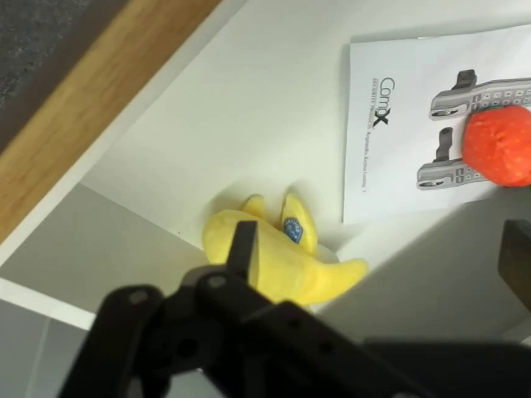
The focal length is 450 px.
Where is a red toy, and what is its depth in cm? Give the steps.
Position in the image: (503, 146)
Edges: (503, 107), (503, 186)
Size in the image = 186 − 107 = 79 px
Actual size ≈ 5.3 cm
Distance = focal length × actual size / size in the image = 450 × 5.3 / 79 = 30.2 cm
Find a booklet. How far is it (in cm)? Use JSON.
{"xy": [405, 134], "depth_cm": 30.3}
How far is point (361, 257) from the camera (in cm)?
36.8
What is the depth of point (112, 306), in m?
0.10
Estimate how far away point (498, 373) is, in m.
0.09
